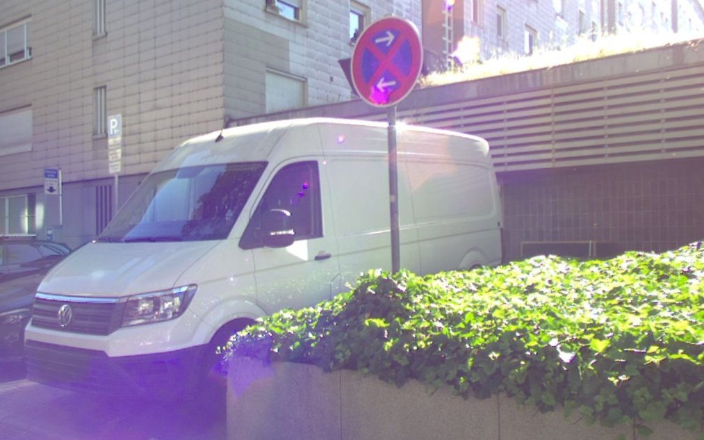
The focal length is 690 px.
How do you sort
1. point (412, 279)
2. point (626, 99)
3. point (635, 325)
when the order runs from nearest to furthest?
point (635, 325) < point (412, 279) < point (626, 99)

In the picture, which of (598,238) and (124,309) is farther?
(598,238)

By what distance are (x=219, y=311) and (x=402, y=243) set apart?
2.85m

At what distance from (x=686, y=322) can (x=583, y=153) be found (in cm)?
863

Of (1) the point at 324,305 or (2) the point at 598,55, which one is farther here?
(2) the point at 598,55

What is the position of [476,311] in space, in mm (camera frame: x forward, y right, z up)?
(4350, 739, -538)

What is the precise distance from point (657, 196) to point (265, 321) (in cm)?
866

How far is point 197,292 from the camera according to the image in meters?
5.14

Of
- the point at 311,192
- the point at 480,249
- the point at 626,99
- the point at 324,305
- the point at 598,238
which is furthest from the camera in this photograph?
the point at 598,238

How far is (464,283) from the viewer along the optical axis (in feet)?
18.4

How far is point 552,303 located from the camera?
14.3 feet

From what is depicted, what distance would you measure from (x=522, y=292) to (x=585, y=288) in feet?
1.45

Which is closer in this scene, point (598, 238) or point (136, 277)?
point (136, 277)

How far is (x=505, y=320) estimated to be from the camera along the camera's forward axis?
13.3ft

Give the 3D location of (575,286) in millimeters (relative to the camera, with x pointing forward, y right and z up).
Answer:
(4887, 1469, -431)

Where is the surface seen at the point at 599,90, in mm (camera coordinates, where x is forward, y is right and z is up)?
(11792, 3900, 2025)

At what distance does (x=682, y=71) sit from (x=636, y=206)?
7.41 ft

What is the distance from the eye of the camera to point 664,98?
446 inches

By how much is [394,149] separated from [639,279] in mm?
3516

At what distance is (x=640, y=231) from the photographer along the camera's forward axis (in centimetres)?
1228

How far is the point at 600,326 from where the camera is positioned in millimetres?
3730

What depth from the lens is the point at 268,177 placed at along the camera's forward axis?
19.5 feet

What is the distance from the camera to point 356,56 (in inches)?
196
